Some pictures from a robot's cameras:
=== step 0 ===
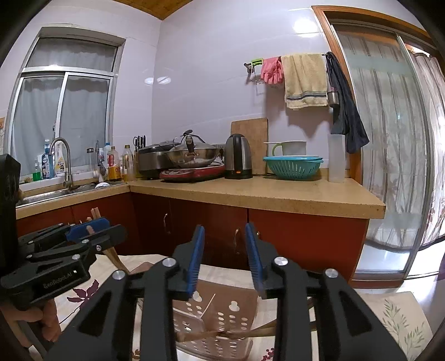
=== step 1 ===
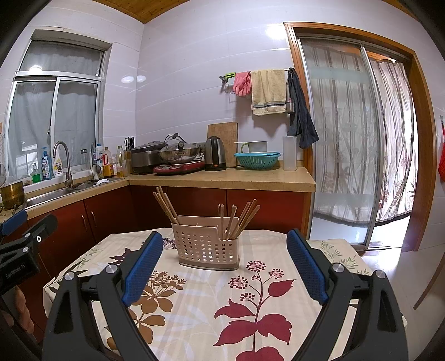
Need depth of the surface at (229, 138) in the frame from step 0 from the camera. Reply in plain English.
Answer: About 33.7 inches from the camera.
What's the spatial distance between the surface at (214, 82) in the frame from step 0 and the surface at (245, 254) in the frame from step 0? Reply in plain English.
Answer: approx 47.1 inches
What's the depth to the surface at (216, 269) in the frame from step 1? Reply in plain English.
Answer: I'd estimate 17.9 inches.
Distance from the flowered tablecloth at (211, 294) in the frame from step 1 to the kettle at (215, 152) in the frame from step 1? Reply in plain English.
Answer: I'd say 34.7 inches.
